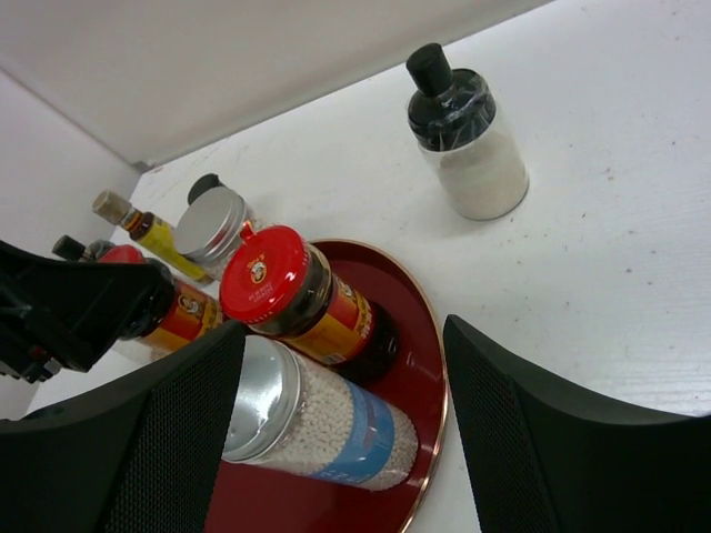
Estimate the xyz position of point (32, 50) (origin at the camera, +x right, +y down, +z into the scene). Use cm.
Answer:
(-49.8, -33.7, 66.3)

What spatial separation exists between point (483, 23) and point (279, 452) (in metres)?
0.53

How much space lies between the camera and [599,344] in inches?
10.80

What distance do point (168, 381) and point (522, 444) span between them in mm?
71

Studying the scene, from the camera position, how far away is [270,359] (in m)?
0.20

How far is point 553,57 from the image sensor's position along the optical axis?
413 millimetres

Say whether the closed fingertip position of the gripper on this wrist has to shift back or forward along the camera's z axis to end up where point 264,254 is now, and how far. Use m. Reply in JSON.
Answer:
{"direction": "forward", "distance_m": 0.119}

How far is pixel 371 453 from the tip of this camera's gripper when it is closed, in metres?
0.14

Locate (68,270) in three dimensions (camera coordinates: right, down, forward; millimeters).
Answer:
(-171, 0, 256)

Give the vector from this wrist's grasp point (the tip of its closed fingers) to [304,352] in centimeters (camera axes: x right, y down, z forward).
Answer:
(-3.1, 3.7, 15.2)

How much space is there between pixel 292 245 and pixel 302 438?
0.11 m

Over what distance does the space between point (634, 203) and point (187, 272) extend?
0.45m

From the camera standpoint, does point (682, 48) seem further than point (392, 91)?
No

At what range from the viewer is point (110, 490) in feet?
0.22

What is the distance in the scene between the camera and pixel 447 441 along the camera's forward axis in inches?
11.63

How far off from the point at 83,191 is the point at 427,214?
709mm

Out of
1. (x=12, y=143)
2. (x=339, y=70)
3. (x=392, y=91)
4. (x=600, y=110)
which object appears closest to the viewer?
(x=600, y=110)

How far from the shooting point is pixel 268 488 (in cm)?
34.9

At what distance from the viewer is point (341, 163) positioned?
50.9cm

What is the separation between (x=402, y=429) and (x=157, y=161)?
2.625 feet

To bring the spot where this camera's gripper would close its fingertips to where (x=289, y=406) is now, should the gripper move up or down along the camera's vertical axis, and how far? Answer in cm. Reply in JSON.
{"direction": "down", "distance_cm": 4.2}

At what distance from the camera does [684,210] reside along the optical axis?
0.937 feet

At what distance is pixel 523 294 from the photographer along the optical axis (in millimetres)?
316

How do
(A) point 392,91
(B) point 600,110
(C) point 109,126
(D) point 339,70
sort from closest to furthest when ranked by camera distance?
(B) point 600,110 < (A) point 392,91 < (D) point 339,70 < (C) point 109,126

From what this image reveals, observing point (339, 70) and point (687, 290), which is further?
point (339, 70)

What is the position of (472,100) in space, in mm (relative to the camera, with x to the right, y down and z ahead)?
(74, -109, 280)
